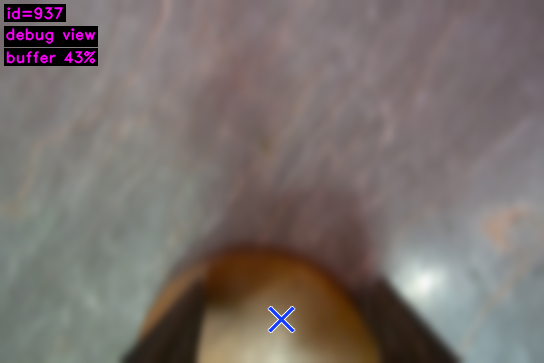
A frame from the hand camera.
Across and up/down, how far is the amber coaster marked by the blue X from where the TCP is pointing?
0.0 inches left / 0.4 inches down
